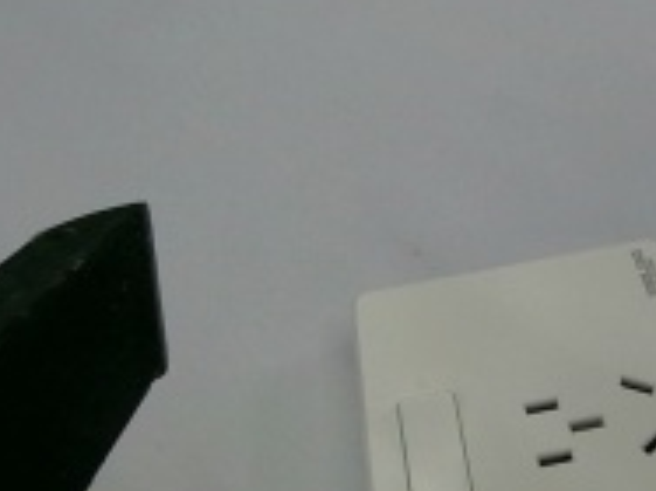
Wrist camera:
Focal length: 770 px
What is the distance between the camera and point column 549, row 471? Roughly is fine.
approx. 168 mm
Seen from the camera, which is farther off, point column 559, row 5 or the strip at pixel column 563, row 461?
point column 559, row 5
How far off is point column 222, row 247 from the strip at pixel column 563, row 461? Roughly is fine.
approx. 136 mm
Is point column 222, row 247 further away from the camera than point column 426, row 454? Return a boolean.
true
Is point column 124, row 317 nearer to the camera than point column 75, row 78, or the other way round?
point column 124, row 317
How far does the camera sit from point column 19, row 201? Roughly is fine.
approx. 297 mm
